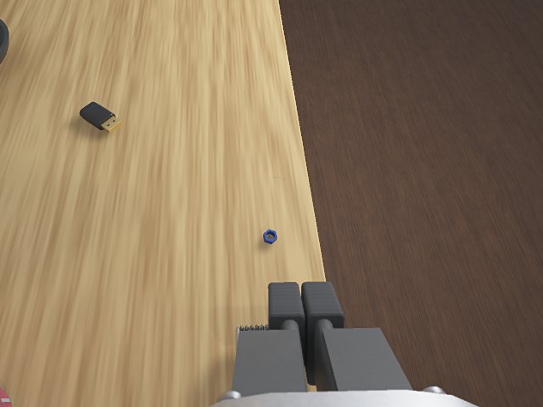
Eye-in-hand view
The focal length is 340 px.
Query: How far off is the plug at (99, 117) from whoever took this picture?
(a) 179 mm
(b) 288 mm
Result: (b)
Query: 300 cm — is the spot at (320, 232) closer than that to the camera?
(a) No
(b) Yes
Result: (b)
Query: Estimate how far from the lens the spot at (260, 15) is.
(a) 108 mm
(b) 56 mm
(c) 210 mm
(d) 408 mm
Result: (d)
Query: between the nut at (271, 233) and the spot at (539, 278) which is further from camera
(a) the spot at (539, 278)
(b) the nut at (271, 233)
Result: (a)
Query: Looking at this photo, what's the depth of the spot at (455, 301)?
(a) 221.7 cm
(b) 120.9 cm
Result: (b)
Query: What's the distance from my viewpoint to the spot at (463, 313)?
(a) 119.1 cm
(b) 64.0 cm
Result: (a)
